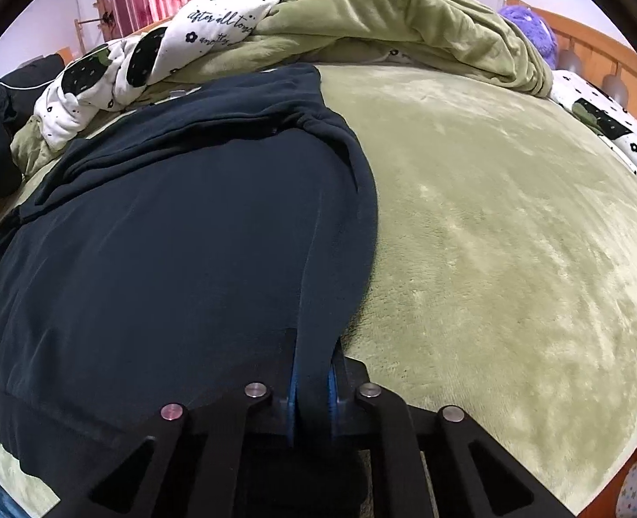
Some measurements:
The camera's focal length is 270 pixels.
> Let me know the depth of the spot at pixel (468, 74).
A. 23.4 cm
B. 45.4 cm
B
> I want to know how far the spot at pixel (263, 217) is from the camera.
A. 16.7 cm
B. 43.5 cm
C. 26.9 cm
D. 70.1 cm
A
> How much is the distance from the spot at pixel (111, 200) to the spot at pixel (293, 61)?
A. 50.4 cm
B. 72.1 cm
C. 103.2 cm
A
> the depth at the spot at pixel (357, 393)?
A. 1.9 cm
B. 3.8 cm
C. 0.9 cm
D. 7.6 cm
D
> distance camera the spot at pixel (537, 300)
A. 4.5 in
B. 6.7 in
A
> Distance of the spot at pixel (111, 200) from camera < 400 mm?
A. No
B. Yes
B
